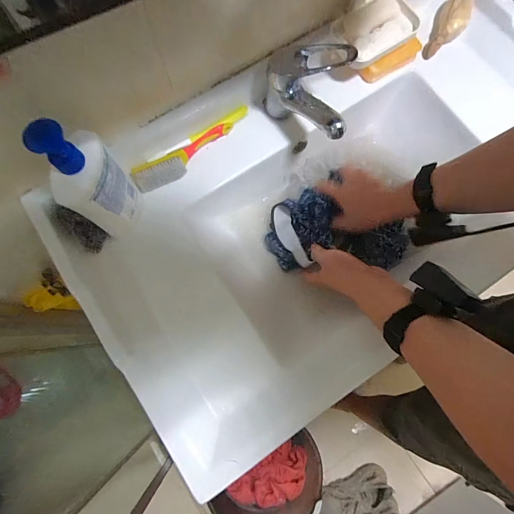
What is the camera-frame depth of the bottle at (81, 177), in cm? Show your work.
Edge pixels: (36, 119), (125, 231)
Physical span across the view: about 17.8 cm
Span in the image = sqrt((125 - 36)^2 + (231 - 119)^2) = 143 px
Focal length: about 320 px
Depth = focal length * physical span / span in the image = 320 * 17.8 / 143 = 39.8 cm
